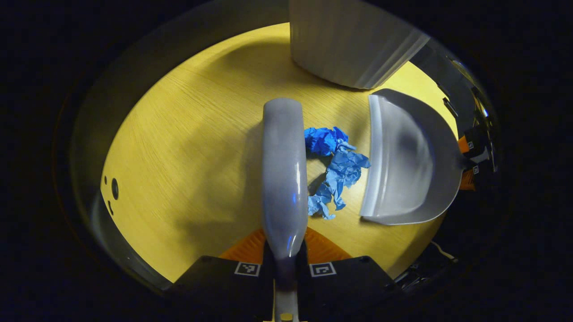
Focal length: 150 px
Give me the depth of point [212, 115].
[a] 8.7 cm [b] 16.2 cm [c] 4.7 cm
[b] 16.2 cm

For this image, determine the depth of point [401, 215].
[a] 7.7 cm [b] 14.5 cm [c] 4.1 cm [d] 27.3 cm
[b] 14.5 cm

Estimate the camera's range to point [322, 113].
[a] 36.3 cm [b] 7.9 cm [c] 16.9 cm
[c] 16.9 cm

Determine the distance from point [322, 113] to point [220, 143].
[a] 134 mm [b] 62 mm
[a] 134 mm

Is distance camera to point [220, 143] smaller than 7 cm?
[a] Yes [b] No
[b] No

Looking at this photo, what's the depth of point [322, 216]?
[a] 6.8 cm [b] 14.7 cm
[b] 14.7 cm

